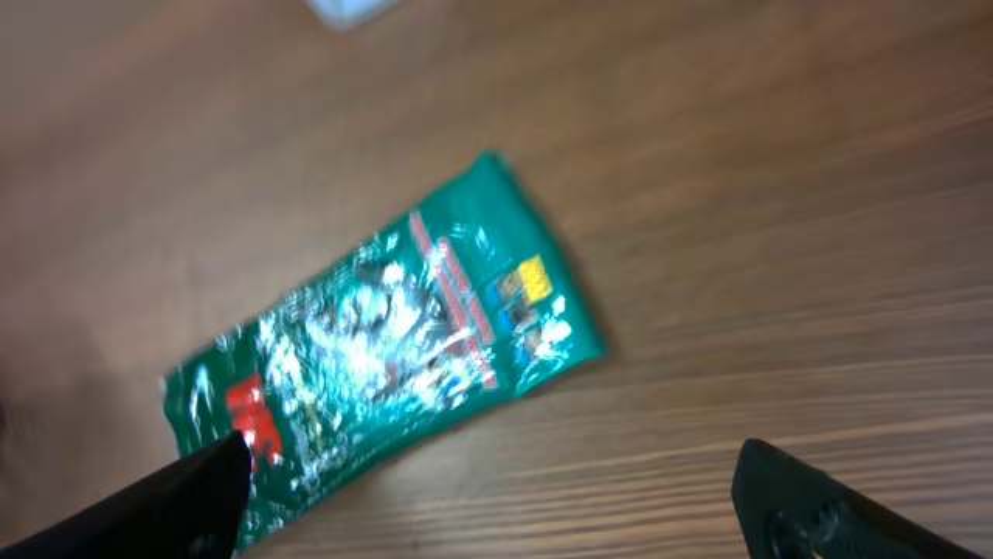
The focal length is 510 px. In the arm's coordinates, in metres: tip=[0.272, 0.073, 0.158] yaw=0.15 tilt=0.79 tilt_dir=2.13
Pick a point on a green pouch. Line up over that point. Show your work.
Green pouch: at (439, 323)
Where the gripper would land: (620, 441)
Gap right in the picture ≈ -0.093 m
Gap up in the picture ≈ 0.062 m
Picture right, in the arm's axes = (cos(yaw), sin(yaw)) = (cos(0.15), sin(0.15)) = (0.989, 0.149)
Picture up, in the arm's axes = (-sin(yaw), cos(yaw)) = (-0.149, 0.989)
Move = gap right × picture right + gap up × picture up = -0.093 × (0.989, 0.149) + 0.062 × (-0.149, 0.989) = (-0.101, 0.047) m
Goal = tip + move = (0.272, 0.073) + (-0.101, 0.047) = (0.171, 0.120) m
Length of the move = √((-0.101)² + 0.047²) = 0.111 m
Already lined up (within 0.02 m)? 0.111 ≥ 0.02, so no
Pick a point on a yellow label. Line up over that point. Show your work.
Yellow label: at (532, 274)
Where the gripper would land: (620, 441)
Gap right in the picture ≈ -0.037 m
Gap up in the picture ≈ 0.083 m
Picture right, in the arm's axes = (cos(yaw), sin(yaw)) = (cos(0.15), sin(0.15)) = (0.989, 0.149)
Picture up, in the arm's axes = (-sin(yaw), cos(yaw)) = (-0.149, 0.989)
Move = gap right × picture right + gap up × picture up = -0.037 × (0.989, 0.149) + 0.083 × (-0.149, 0.989) = (-0.049, 0.077) m
Goal = tip + move = (0.272, 0.073) + (-0.049, 0.077) = (0.223, 0.150) m
Length of the move = √((-0.049)² + 0.077²) = 0.091 m
Already lined up (within 0.02 m)? 0.091 ≥ 0.02, so no
